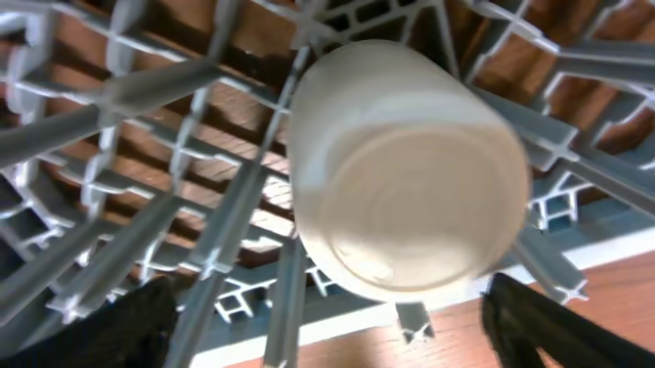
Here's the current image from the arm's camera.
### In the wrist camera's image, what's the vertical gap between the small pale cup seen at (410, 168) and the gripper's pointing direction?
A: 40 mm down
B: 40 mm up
B: 40 mm up

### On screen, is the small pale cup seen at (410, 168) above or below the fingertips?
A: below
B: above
B: above

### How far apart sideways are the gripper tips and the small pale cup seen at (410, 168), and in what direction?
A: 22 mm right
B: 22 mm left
A: 22 mm right

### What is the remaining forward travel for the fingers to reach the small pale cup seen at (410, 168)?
6 mm

